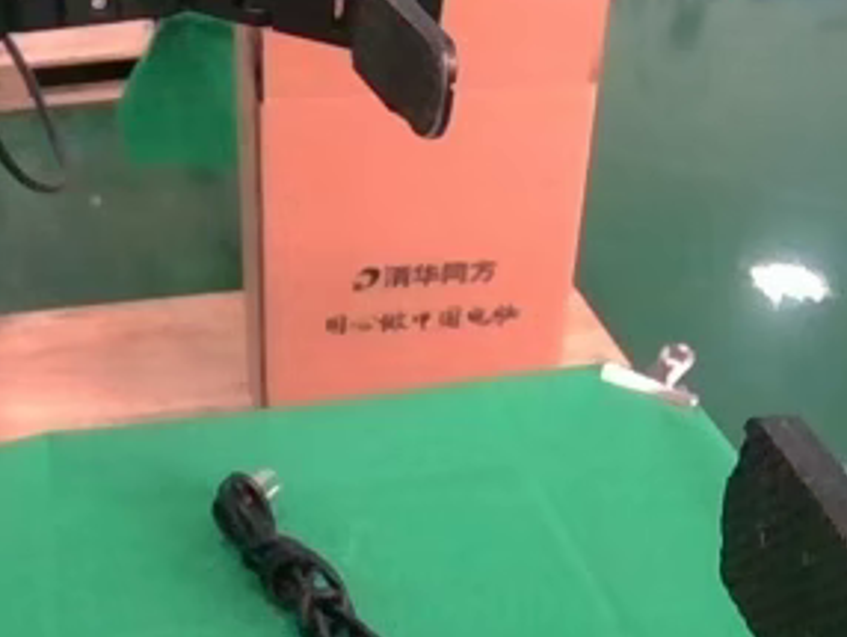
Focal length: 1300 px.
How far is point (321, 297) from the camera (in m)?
1.724
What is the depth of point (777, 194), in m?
2.809
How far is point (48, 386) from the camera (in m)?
2.393
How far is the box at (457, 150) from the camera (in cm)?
165.9
